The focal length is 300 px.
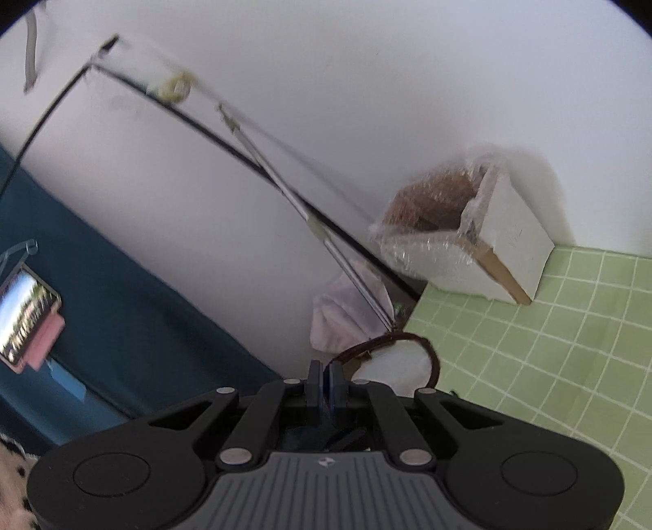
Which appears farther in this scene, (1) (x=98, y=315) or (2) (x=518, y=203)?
(1) (x=98, y=315)

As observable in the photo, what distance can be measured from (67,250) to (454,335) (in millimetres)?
855

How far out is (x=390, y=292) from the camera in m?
0.805

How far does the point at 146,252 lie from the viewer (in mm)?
695

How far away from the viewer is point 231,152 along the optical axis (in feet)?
2.138

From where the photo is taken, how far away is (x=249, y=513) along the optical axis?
37 millimetres

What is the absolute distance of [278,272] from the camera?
778mm

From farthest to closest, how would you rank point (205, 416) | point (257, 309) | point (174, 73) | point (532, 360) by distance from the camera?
point (257, 309) > point (174, 73) > point (532, 360) > point (205, 416)

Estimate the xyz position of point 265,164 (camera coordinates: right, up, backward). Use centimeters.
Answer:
(-13.1, 27.2, -63.4)

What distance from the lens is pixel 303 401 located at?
0.089 meters

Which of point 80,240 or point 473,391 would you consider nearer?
point 473,391

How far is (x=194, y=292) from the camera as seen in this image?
2.449ft

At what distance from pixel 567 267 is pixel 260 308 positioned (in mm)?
703

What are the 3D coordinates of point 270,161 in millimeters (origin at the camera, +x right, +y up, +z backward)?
(-125, 294, -667)

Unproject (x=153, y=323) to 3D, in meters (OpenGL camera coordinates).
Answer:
(-0.413, -0.097, -0.644)

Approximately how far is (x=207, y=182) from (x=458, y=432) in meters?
0.751

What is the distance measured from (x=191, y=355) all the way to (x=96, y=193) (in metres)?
0.517

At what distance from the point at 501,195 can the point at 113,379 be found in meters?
0.852

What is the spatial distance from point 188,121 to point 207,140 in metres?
0.074

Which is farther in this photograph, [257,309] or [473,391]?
[257,309]

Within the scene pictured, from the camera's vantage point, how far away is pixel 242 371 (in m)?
0.715

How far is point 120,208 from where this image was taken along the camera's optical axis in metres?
0.645

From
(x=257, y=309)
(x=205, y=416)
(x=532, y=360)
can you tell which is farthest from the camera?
(x=257, y=309)
